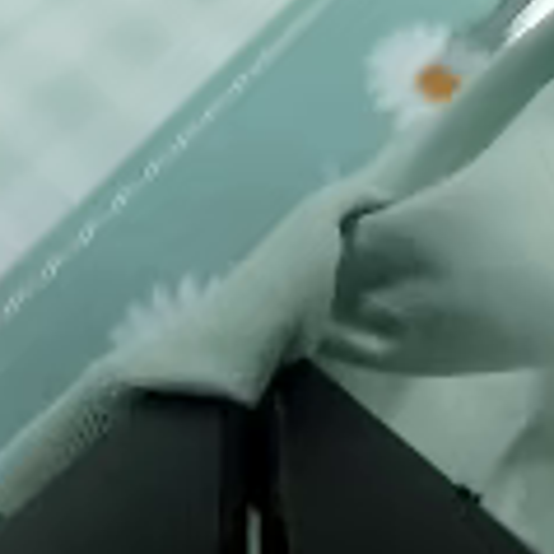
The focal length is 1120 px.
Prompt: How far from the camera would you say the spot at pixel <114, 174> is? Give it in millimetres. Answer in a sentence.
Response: In this image, the depth of the spot at pixel <114, 174> is roughly 747 mm.

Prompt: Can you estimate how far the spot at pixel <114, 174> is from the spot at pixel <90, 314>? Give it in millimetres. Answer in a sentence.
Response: The spot at pixel <90, 314> and the spot at pixel <114, 174> are 105 mm apart.

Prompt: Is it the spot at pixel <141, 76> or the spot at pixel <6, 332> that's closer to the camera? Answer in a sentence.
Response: Between the spot at pixel <141, 76> and the spot at pixel <6, 332>, the one closer to the camera is the spot at pixel <6, 332>.

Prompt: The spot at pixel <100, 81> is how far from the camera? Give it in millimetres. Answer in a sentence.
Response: The camera sees the spot at pixel <100, 81> at a depth of 779 mm.

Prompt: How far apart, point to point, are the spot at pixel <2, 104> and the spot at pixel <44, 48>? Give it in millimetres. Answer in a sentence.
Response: The real-world distance between the spot at pixel <2, 104> and the spot at pixel <44, 48> is approximately 58 mm.

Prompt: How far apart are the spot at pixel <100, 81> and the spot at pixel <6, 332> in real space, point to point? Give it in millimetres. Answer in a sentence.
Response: Measured in 3D, the distance from the spot at pixel <100, 81> to the spot at pixel <6, 332> is 204 mm.

